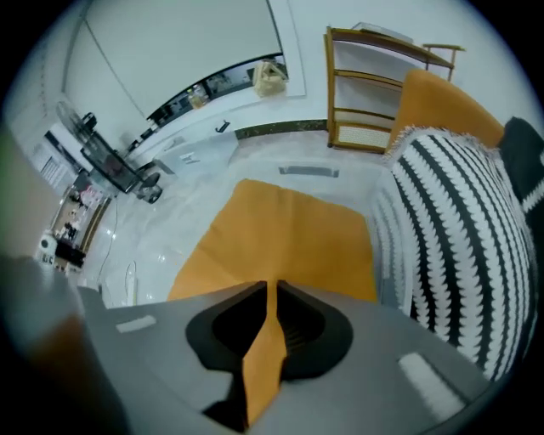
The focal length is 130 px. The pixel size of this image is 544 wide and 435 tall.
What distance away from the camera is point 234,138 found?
101.0 cm

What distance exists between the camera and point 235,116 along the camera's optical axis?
890mm

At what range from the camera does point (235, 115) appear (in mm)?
885

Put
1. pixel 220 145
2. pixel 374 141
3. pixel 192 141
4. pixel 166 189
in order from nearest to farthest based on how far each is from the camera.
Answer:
pixel 374 141, pixel 192 141, pixel 220 145, pixel 166 189

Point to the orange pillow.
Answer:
(280, 238)

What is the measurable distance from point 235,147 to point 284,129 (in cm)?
44.1

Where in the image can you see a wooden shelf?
(374,85)

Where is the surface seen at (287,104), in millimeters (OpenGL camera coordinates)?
(124, 815, -768)

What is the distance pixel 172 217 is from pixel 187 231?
0.213 metres

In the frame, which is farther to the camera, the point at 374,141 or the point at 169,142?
the point at 169,142

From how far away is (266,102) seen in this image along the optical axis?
77.1 cm

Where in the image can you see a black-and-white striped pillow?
(459, 246)

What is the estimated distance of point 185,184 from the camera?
907mm

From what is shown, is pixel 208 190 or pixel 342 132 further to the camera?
pixel 208 190

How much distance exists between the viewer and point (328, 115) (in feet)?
2.035

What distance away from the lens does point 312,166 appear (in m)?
0.336

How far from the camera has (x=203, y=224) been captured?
66.5 centimetres

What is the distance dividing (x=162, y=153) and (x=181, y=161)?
172mm

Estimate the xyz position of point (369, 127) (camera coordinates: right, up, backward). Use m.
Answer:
(0.557, 0.499, -0.538)

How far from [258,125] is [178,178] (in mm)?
841
